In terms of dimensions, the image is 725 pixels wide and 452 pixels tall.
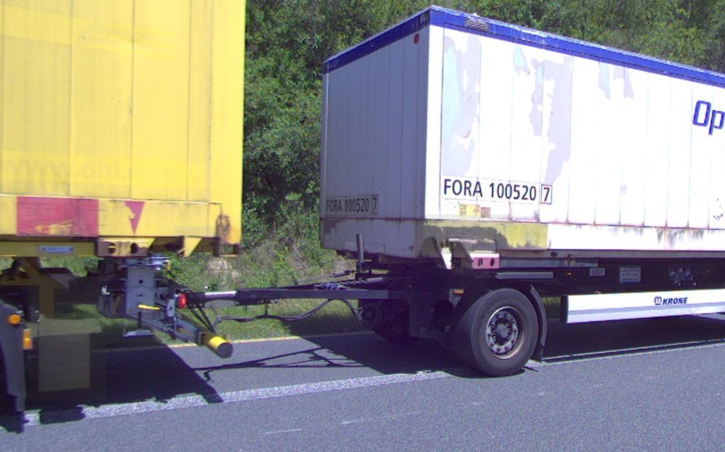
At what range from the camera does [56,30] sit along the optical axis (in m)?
4.73

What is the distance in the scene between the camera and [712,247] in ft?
26.3

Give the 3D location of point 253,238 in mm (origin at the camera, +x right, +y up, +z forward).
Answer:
(-859, -95, 5290)

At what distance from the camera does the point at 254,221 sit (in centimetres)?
536

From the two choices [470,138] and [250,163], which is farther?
[470,138]

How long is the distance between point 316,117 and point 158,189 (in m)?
1.41

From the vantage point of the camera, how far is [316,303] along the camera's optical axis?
5793mm

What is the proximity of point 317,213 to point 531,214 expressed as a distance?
234 centimetres

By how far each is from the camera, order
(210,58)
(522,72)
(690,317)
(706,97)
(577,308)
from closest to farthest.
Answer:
(210,58)
(522,72)
(577,308)
(706,97)
(690,317)

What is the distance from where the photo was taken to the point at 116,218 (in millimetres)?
4930

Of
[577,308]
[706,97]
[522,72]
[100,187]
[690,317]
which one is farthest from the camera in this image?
[690,317]

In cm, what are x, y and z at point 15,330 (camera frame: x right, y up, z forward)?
(-240, -70, 475)

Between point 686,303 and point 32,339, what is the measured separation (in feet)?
23.5

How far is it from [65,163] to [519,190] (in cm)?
405

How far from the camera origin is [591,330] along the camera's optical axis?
7.15m

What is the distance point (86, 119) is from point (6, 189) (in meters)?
0.69

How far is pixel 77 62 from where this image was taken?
4.78 metres

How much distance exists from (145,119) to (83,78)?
0.48m

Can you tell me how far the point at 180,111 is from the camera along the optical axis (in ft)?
16.8

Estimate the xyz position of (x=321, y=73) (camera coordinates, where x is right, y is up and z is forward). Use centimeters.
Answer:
(-33, 124, 557)

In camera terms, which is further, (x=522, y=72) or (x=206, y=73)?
(x=522, y=72)

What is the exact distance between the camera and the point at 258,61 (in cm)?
537

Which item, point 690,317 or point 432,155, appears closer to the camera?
point 432,155
